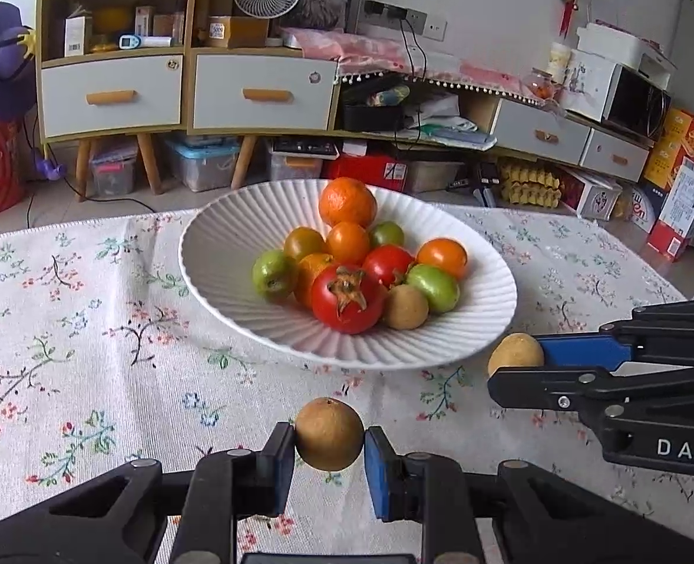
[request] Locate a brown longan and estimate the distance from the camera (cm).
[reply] [330, 432], 14 cm
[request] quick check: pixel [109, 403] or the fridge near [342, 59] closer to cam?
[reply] This photo doesn't show any fridge.
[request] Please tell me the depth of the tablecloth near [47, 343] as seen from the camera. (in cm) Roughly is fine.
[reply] The distance between the lens and the tablecloth near [47, 343] is 21 cm.
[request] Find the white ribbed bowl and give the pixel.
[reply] [235, 226]
